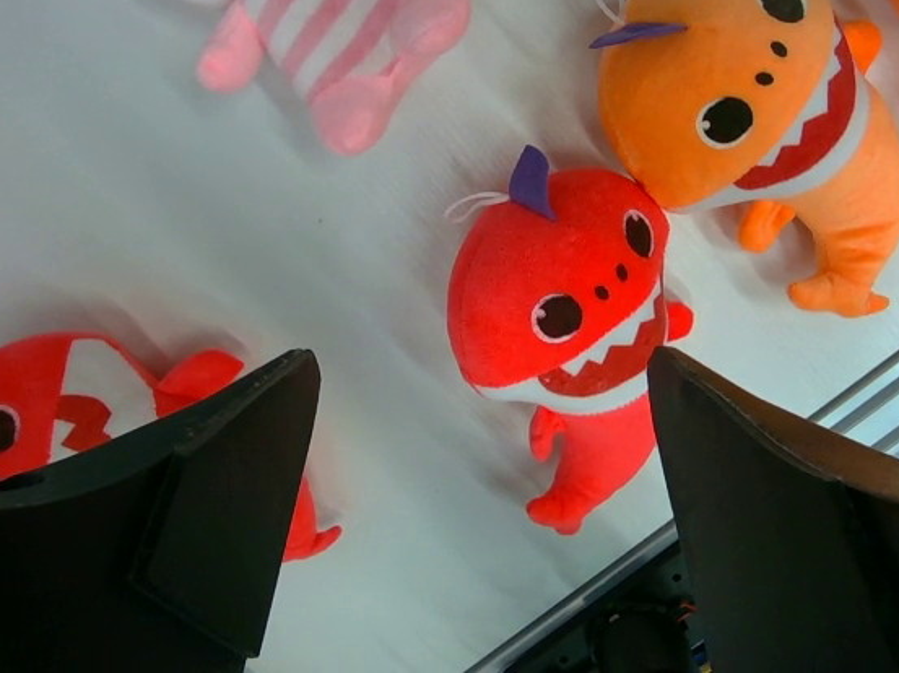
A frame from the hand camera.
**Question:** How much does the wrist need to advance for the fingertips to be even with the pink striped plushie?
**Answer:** Estimated 19.3 cm.

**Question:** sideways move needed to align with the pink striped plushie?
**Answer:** 5.9 cm left, roughly.

